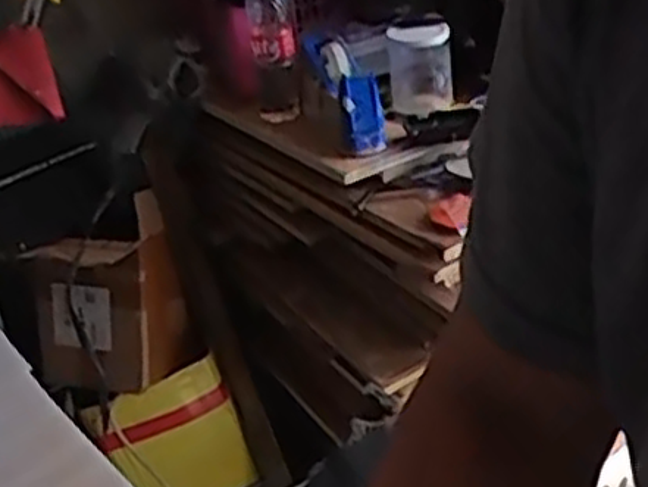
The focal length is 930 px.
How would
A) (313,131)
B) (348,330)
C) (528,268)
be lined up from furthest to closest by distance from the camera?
(348,330)
(313,131)
(528,268)

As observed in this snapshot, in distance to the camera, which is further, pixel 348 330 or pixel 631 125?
pixel 348 330

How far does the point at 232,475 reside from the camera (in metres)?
1.736

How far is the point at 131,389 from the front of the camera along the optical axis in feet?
4.771

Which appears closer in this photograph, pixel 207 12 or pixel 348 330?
pixel 207 12

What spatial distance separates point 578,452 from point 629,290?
14.1cm

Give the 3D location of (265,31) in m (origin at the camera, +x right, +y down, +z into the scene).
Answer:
(-0.075, -0.273, 1.229)

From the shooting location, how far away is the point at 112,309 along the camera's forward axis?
139.2cm

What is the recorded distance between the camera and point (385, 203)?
117.1 centimetres

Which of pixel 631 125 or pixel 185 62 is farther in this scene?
pixel 185 62

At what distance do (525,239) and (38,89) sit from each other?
1.029 meters

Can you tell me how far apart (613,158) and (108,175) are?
1.293m

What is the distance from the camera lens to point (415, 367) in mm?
1277

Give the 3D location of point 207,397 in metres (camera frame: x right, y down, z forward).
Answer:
(-0.194, 0.259, 1.571)

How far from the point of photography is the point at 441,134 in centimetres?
121.4

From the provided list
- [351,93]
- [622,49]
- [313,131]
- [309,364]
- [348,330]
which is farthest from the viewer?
[309,364]

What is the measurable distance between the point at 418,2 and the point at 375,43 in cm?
8.0

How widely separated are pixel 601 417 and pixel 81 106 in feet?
3.484

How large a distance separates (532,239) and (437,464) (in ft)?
0.415

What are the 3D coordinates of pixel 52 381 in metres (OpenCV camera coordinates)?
(-0.413, 0.211, 1.443)

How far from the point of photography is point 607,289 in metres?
0.293

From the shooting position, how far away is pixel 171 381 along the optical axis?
1486 millimetres

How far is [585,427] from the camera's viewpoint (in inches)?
15.65
